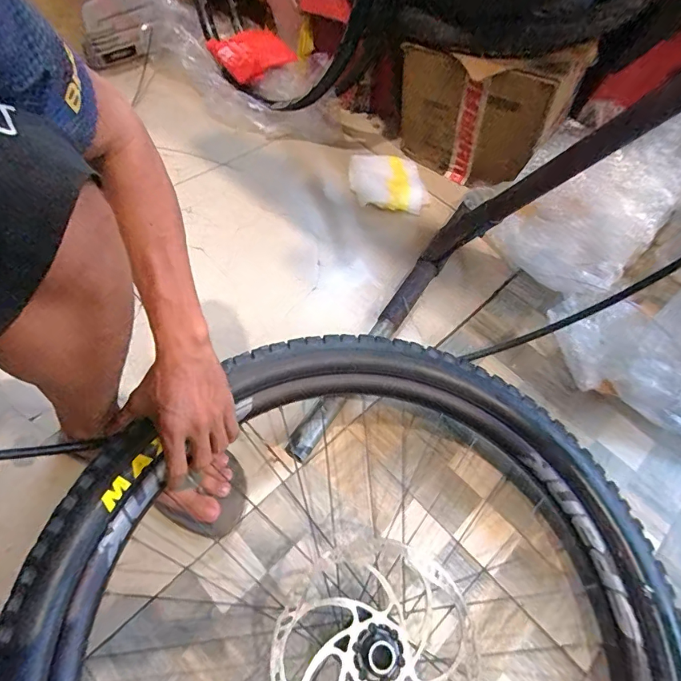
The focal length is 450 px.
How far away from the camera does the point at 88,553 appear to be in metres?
0.444

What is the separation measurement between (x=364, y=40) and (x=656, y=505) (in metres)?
0.992

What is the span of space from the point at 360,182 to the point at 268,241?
0.231 metres

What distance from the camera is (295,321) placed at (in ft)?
2.506

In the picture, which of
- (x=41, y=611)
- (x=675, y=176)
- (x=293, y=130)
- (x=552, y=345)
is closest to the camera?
(x=41, y=611)

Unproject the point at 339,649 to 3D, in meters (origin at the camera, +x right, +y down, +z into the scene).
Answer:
(-0.001, 0.291, 0.421)

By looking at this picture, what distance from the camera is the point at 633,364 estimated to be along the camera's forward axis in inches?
25.02

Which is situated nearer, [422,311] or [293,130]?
[422,311]

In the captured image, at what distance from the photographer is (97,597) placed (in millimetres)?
437

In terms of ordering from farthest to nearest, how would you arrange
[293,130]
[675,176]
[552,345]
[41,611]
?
[293,130]
[675,176]
[552,345]
[41,611]

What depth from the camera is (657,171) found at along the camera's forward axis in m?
0.801

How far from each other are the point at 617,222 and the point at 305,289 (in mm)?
537

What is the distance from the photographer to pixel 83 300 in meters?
0.303

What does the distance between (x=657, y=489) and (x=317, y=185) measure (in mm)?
795

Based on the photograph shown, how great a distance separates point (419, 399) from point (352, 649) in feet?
0.937

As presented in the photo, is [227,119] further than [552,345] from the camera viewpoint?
Yes

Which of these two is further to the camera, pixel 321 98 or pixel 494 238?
pixel 321 98

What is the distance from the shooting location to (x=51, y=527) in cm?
44.2

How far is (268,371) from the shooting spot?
55.4cm

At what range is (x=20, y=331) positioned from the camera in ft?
0.956

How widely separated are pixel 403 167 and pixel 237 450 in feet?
2.149

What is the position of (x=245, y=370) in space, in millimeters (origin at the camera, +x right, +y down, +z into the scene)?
(-115, 37, 546)

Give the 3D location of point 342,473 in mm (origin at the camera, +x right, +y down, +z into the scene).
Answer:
(3, 183, 617)
